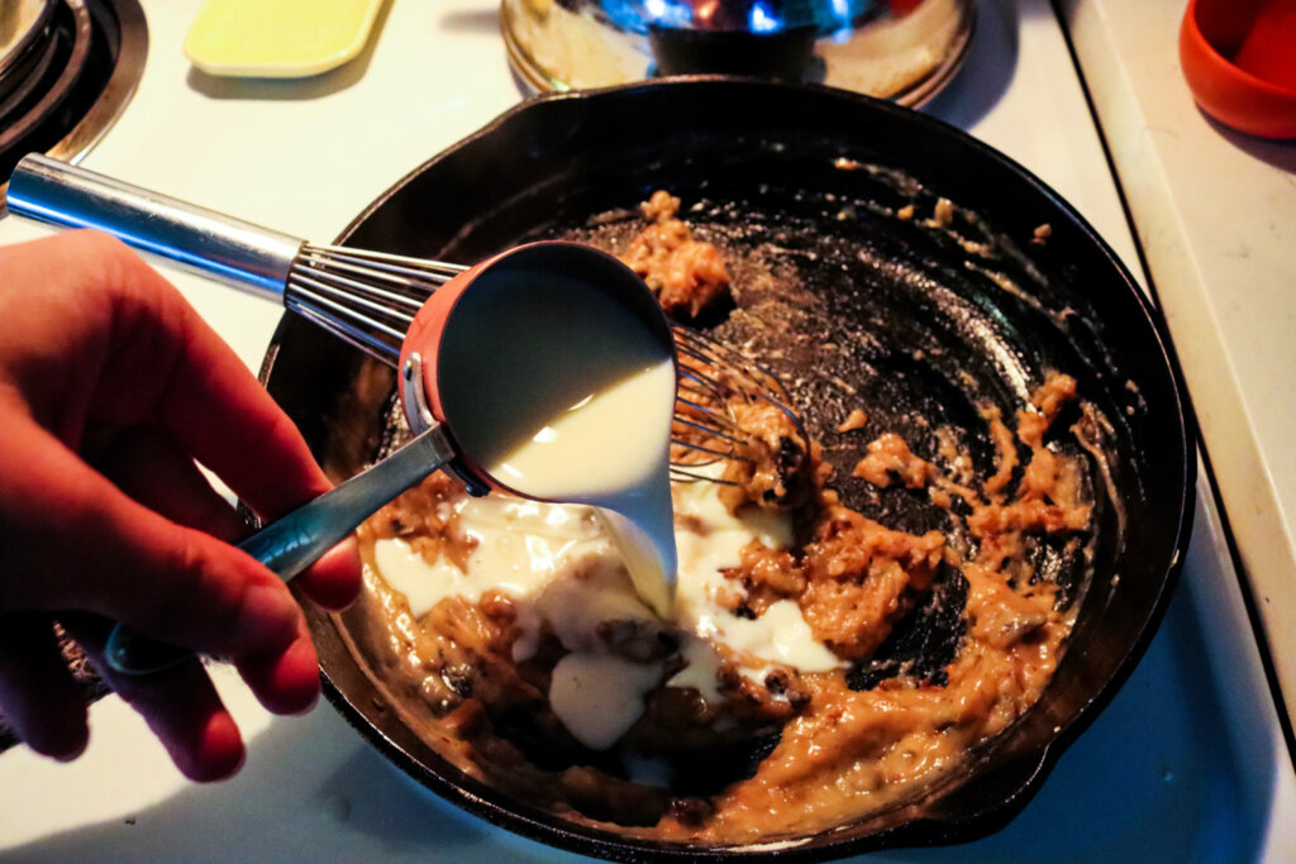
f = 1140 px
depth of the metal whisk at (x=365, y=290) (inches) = 12
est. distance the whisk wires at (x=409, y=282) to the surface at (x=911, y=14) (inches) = 8
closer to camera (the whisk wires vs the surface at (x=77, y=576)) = surface at (x=77, y=576)
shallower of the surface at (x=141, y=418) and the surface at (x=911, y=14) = surface at (x=141, y=418)
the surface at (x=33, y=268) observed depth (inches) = 9
